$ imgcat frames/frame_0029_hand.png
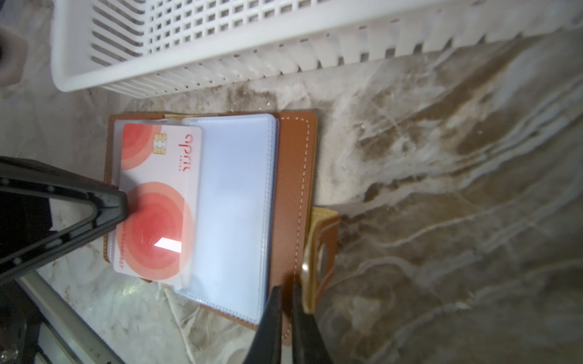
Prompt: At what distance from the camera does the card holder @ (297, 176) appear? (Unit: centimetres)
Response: around 9.3 cm

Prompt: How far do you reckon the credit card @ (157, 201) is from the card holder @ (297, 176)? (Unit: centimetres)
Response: around 8.4 cm

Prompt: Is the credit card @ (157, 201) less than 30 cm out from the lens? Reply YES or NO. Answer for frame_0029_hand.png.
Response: YES

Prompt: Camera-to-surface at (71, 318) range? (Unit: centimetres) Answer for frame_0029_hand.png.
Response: around 18.0 cm

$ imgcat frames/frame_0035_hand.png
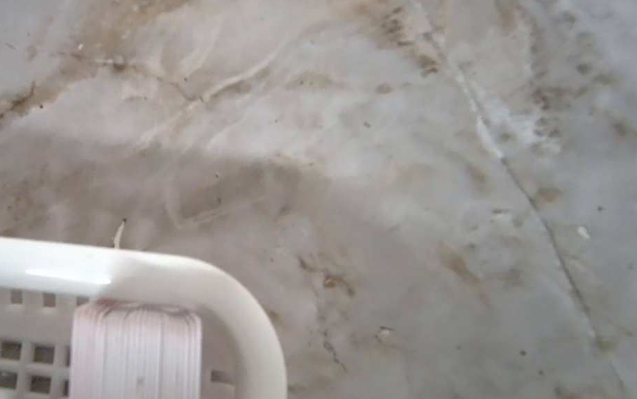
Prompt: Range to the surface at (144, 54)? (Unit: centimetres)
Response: around 12.9 cm

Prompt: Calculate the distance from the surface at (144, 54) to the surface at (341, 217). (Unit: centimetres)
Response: around 7.0 cm

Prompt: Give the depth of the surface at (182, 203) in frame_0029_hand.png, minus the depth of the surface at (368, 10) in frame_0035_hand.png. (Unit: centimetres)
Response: -2.5 cm

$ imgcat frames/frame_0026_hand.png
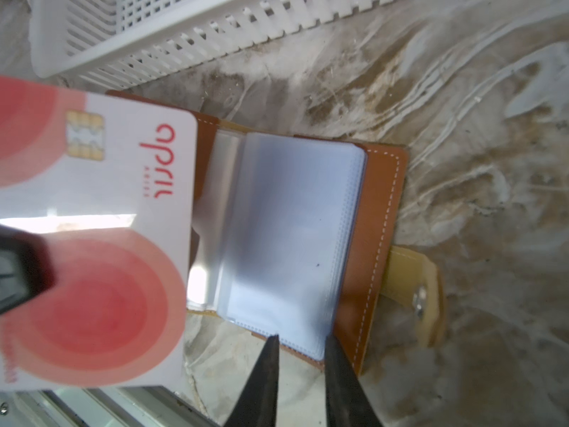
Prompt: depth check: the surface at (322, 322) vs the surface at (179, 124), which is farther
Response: the surface at (322, 322)

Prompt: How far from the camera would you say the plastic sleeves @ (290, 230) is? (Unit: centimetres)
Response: around 11.8 cm

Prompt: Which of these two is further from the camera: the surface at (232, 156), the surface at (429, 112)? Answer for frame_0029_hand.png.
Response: the surface at (232, 156)

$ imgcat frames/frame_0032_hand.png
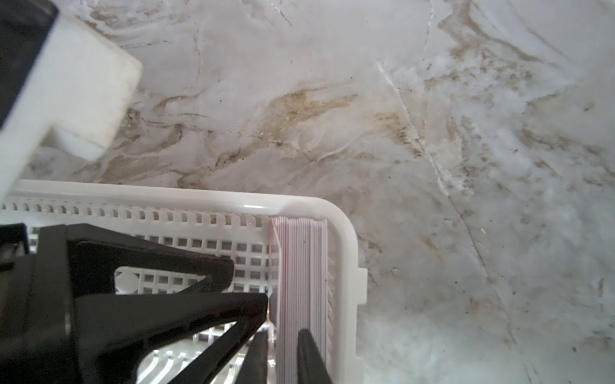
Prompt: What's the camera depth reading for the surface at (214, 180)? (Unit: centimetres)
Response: around 16.9 cm

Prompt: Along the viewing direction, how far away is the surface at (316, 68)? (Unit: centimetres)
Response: around 17.7 cm

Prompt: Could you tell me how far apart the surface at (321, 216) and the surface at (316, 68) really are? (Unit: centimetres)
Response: around 10.1 cm

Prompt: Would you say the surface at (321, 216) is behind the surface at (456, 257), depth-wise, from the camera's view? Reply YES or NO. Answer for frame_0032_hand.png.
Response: NO

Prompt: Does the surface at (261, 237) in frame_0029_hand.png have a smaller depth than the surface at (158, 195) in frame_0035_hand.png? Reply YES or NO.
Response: YES

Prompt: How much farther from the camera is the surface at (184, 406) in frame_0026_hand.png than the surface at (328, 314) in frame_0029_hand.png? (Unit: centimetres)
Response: 6.6 cm

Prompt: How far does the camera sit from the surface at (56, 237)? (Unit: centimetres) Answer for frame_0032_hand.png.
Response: around 9.7 cm

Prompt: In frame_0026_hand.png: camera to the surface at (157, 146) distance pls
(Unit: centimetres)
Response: around 7.1 cm

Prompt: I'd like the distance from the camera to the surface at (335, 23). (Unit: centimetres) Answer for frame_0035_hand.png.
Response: around 13.7 cm

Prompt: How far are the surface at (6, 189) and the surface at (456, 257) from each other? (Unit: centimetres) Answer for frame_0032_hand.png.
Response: around 19.0 cm

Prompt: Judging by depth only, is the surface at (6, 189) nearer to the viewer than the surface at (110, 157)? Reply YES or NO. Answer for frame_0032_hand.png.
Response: YES

